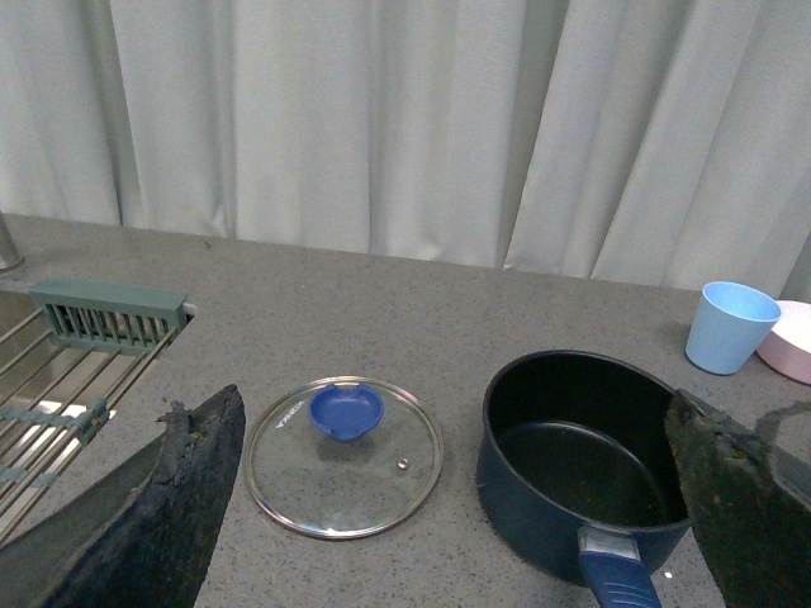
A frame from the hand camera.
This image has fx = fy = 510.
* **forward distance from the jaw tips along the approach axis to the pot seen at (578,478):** 21.8 cm.
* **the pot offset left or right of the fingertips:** 13.6 cm to the right.
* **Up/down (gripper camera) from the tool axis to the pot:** Down.
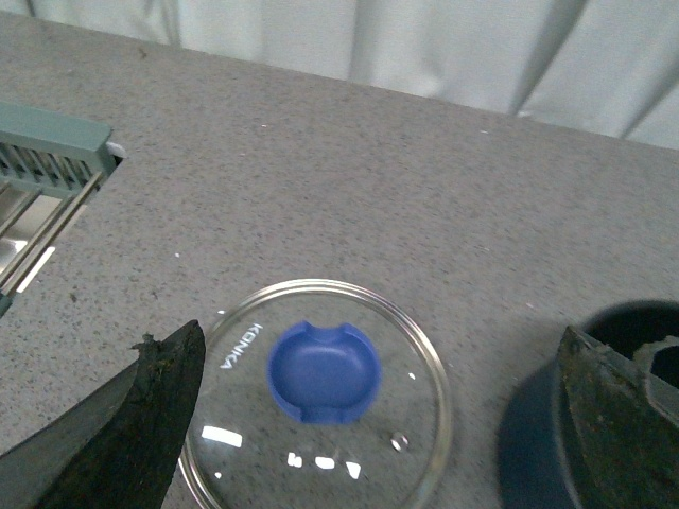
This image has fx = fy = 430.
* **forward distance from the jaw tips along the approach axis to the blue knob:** 9.1 cm.
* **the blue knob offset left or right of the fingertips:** 1.8 cm to the left.
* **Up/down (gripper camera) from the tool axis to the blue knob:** Down.
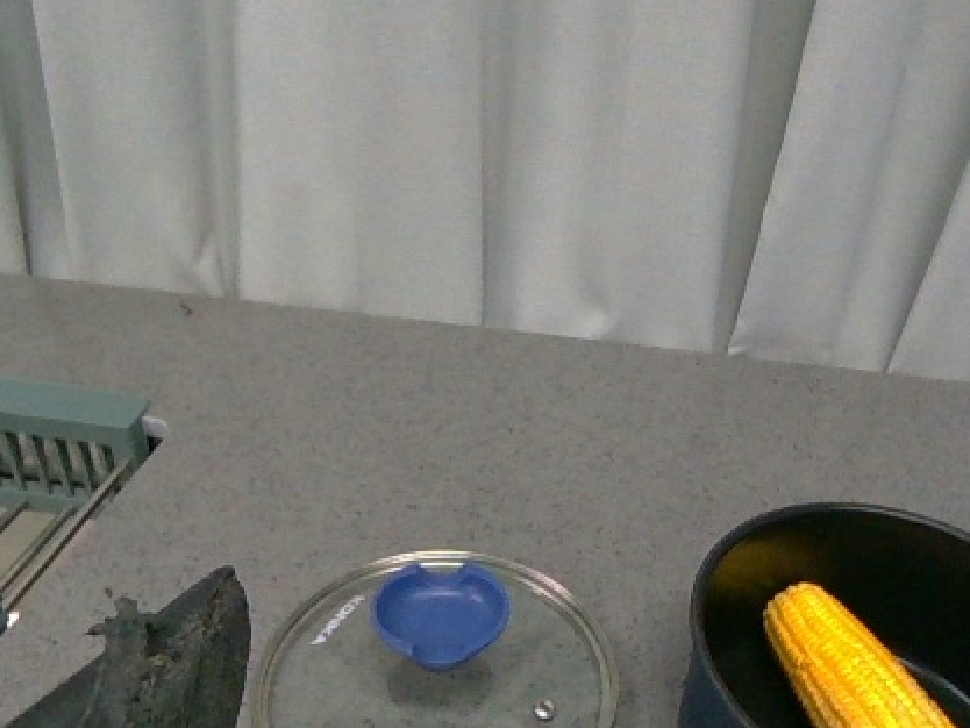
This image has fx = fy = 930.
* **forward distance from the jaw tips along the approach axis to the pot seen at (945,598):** 26.0 cm.
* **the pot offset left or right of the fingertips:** 18.0 cm to the right.
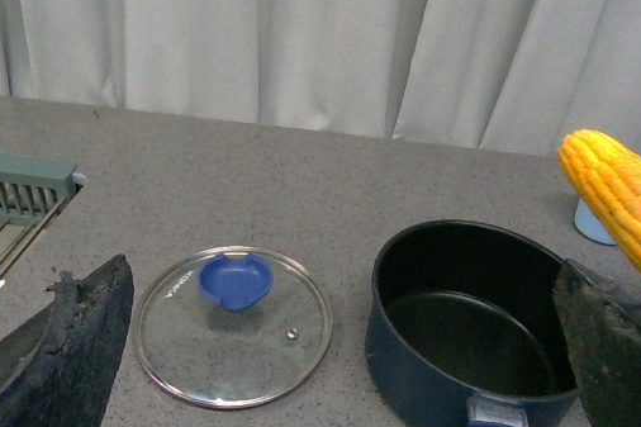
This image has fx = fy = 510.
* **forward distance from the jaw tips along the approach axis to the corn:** 18.1 cm.
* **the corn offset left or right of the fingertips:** 19.3 cm to the right.
